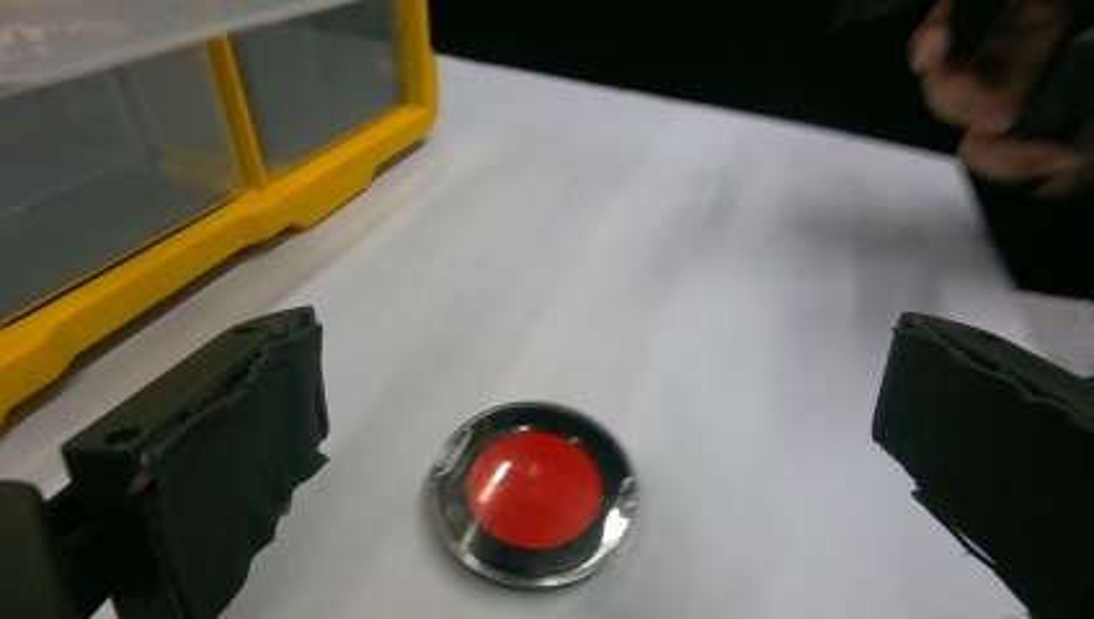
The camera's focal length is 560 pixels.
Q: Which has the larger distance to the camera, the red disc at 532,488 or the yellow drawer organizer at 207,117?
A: The yellow drawer organizer
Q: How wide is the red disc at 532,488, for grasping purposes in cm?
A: Around 4.0cm
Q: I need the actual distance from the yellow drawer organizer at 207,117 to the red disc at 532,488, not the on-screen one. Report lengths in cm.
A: Around 18.8cm
